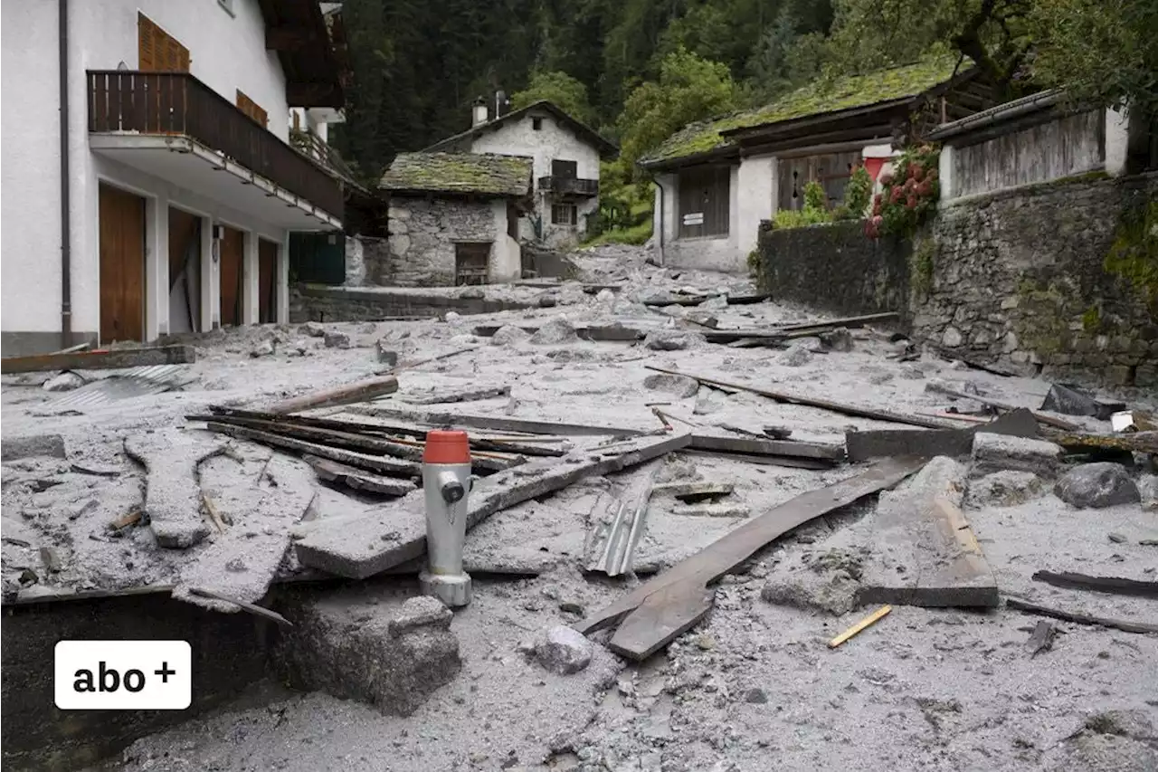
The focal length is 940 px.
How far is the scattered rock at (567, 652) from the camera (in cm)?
383.6
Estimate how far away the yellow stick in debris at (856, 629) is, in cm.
395.3
